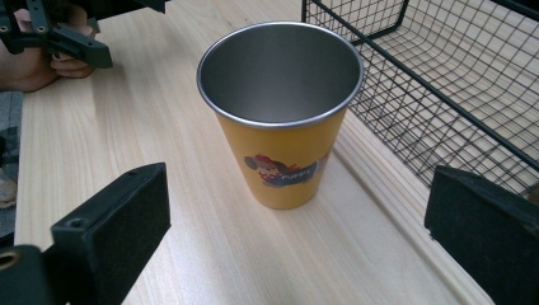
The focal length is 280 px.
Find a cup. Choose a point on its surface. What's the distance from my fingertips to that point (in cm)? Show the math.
Where the fingertips would meet: at (291, 168), depth ≈ 11.2 cm
Cup: at (280, 74), depth ≈ 19.1 cm
Ahead = object depth − fingertip depth = 19.1 − 11.2 = 7.9 cm
Right of the fingertips ≈ -0.1 cm
Down from the fingertips ≈ -6.0 cm
Total distance = √(ahead² + right² + down²) = √(7.9² + (-0.1)² + (-6.0)²) = 9.9 cm
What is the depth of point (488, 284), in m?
0.07
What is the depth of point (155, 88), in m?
0.31
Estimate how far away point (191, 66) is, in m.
0.33
